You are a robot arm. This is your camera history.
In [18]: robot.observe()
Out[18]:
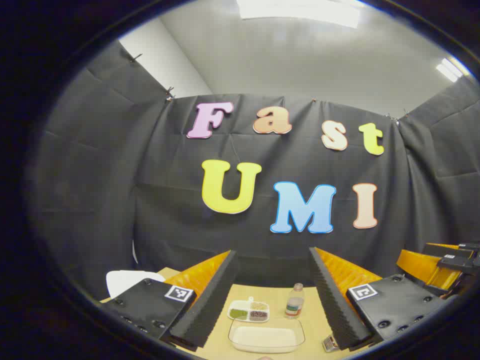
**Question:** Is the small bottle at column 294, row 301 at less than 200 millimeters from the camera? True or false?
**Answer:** false

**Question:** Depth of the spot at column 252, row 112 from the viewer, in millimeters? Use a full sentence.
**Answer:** The camera is separated from the spot at column 252, row 112 by 1004 millimeters.

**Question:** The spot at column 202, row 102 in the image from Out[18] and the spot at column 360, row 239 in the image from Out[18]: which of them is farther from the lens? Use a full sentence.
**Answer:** Of the spot at column 202, row 102 in the image from Out[18] and the spot at column 360, row 239 in the image from Out[18], the one sitting further away is the spot at column 202, row 102 in the image from Out[18].

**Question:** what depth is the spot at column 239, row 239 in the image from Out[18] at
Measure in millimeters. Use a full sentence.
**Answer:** Measured from the camera, the spot at column 239, row 239 in the image from Out[18] is 857 millimeters away.

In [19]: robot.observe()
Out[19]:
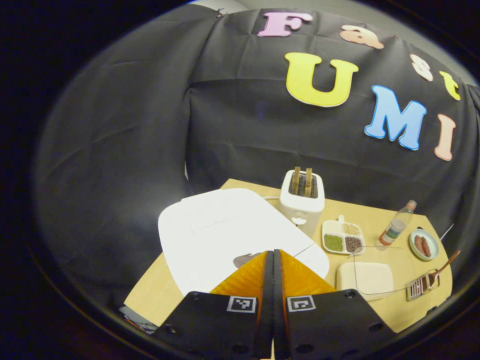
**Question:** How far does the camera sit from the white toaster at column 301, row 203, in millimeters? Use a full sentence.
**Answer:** The z-distance from the camera to the white toaster at column 301, row 203 is 440 millimeters.

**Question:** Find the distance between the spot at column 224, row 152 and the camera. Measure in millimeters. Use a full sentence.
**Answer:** The distance between the lens and the spot at column 224, row 152 is 886 millimeters.

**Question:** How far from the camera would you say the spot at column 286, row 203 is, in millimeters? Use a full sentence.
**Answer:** The spot at column 286, row 203 lies at roughly 451 millimeters from the camera.

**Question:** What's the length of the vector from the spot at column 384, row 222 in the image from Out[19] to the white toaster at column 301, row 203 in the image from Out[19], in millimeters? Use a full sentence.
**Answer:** The straight-line distance between the spot at column 384, row 222 in the image from Out[19] and the white toaster at column 301, row 203 in the image from Out[19] is 513 millimeters.

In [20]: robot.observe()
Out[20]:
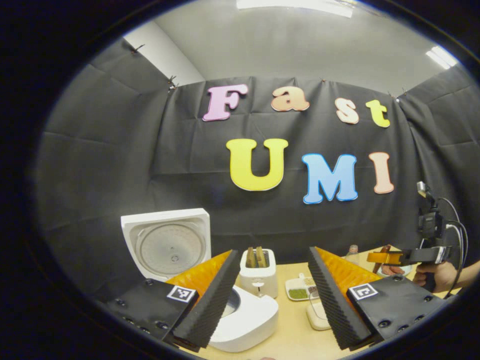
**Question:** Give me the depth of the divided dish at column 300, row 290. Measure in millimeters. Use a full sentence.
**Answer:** Seen from the camera, the divided dish at column 300, row 290 lies at a depth of 484 millimeters.

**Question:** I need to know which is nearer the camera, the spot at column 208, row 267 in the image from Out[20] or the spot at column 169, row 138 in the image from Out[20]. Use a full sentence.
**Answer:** The spot at column 208, row 267 in the image from Out[20] and the spot at column 169, row 138 in the image from Out[20] differ in depth, and the closer of them is the spot at column 208, row 267 in the image from Out[20].

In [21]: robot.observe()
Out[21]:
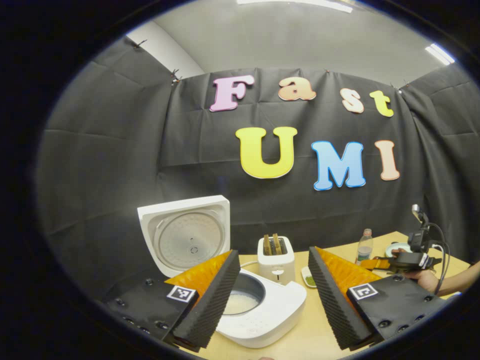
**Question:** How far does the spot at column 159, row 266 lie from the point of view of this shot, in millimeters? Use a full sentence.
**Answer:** Along the camera's viewing axis, the spot at column 159, row 266 is 325 millimeters out.

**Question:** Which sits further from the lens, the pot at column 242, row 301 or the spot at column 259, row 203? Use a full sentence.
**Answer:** For the spot at column 259, row 203 versus the pot at column 242, row 301, the deeper object is the spot at column 259, row 203.

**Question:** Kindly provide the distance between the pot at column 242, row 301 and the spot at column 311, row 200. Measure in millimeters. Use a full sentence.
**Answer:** The segment joining the pot at column 242, row 301 and the spot at column 311, row 200 has a length of 705 millimeters.

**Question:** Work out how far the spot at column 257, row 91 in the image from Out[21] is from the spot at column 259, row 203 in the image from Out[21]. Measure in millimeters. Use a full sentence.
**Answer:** The spot at column 257, row 91 in the image from Out[21] and the spot at column 259, row 203 in the image from Out[21] sit about 830 millimeters from each other.

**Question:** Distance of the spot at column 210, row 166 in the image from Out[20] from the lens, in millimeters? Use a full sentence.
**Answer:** In camera coordinates, the spot at column 210, row 166 in the image from Out[20] has a depth of 934 millimeters.

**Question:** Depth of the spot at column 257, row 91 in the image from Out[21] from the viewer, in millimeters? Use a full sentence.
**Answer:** From where the picture was taken, the spot at column 257, row 91 in the image from Out[21] is about 909 millimeters away.

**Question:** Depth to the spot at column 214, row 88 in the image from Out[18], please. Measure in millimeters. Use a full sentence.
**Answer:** The spot at column 214, row 88 in the image from Out[18] is at a depth of 2431 millimeters.

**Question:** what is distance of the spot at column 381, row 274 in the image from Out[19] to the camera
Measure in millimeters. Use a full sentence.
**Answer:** From the lens, the spot at column 381, row 274 in the image from Out[19] is about 254 millimeters away.

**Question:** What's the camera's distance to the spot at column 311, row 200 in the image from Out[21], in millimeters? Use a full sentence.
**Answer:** Relative to the camera, the spot at column 311, row 200 in the image from Out[21] sits at a depth of 845 millimeters.

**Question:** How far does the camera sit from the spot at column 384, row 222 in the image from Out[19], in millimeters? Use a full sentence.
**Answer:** The depth of the spot at column 384, row 222 in the image from Out[19] is 492 millimeters.

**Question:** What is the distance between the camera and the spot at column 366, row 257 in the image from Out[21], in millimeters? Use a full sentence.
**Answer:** The spot at column 366, row 257 in the image from Out[21] appears at a camera distance of 424 millimeters.

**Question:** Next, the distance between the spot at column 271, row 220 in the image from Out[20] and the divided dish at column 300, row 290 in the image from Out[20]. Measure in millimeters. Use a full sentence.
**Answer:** The spot at column 271, row 220 in the image from Out[20] and the divided dish at column 300, row 290 in the image from Out[20] are 472 millimeters apart.

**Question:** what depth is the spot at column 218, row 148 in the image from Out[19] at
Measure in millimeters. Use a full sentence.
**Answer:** The distance between the lens and the spot at column 218, row 148 in the image from Out[19] is 886 millimeters.

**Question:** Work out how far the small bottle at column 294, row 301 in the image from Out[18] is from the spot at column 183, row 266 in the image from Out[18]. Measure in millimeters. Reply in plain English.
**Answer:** Straight-line distance, the small bottle at column 294, row 301 in the image from Out[18] to the spot at column 183, row 266 in the image from Out[18]: 754 millimeters.

